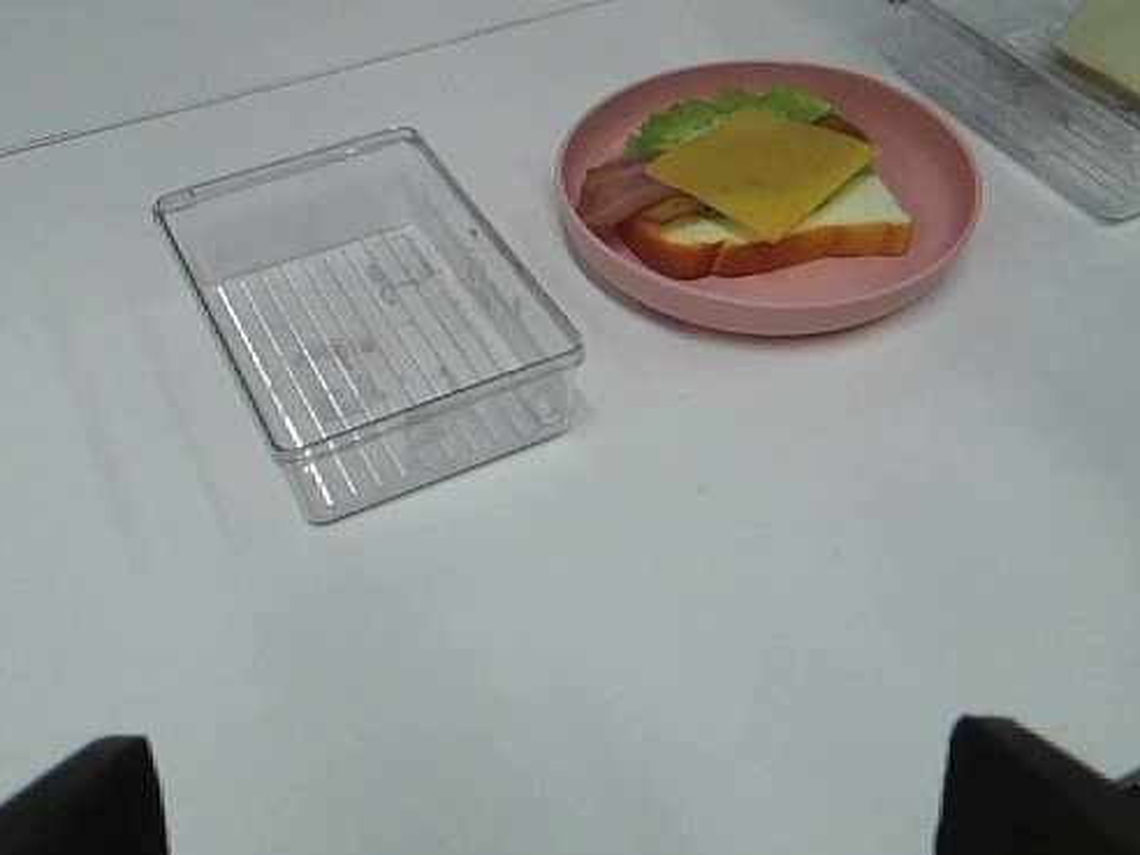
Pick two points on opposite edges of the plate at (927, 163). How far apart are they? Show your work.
Real span ≈ 20.6 cm
Edge pixels: (559, 198), (981, 198)
Span in pixels = 981 - 559 = 422 px
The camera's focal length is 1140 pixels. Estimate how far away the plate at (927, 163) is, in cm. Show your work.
Depth = focal length · real span / span in pixels = 1140 · 20.6 / 422 = 55.6 cm
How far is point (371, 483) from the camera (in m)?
0.466
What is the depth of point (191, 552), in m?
0.459
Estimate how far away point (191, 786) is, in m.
0.391
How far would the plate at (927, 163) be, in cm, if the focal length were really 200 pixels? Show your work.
Depth = focal length · real span / span in pixels = 200 · 20.6 / 422 = 9.8 cm
